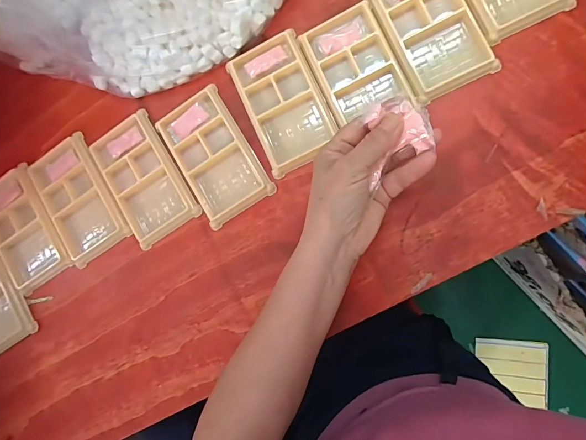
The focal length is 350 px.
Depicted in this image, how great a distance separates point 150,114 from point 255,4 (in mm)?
162

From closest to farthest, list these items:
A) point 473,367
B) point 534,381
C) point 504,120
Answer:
point 504,120
point 473,367
point 534,381

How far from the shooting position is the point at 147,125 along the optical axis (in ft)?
1.27

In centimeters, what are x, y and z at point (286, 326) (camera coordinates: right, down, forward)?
(-0.5, 8.3, 27.2)

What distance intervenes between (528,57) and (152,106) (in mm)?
387

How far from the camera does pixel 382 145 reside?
10.49 inches

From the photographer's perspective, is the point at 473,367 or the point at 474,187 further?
the point at 473,367

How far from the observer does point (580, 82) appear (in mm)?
321

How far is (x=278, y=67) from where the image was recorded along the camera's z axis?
36.5 cm

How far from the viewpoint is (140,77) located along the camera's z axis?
0.38m

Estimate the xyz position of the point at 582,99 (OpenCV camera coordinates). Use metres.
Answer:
(0.263, -0.110, 0.319)

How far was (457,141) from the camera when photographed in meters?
0.34

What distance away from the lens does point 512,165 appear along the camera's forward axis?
1.079 ft

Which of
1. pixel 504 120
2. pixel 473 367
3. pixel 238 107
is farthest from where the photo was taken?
pixel 473 367

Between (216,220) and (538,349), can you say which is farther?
(538,349)

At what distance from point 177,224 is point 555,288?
2.202ft

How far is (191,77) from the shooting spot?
0.39 metres

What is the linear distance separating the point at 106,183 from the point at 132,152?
4.7cm

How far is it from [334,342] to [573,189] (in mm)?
307

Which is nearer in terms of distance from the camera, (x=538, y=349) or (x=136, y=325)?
(x=136, y=325)

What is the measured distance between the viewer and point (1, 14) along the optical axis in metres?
0.36

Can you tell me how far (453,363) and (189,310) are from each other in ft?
1.01

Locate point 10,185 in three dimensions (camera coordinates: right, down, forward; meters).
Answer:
(-0.325, -0.040, 0.402)
